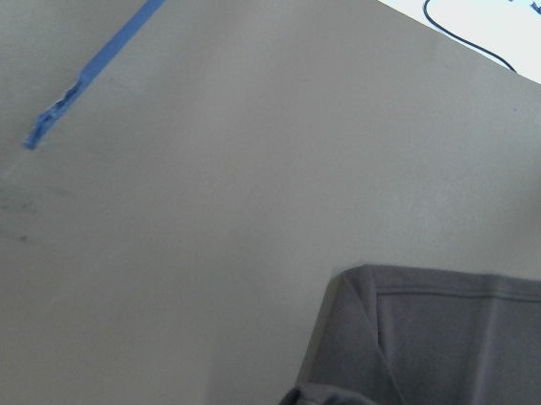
Which sits in front relative to the camera, the point at 49,348 or the point at 506,75? Tell me briefly.
Answer: The point at 49,348, by the look of it.
Please report the distance between the lens and the point at 68,94. Tell me briefly.
Answer: 27.2 centimetres.
Tell me how far into the scene the point at 387,310 sits, measured from the camera. Tell me briefly.
Answer: Roughly 25.8 centimetres.
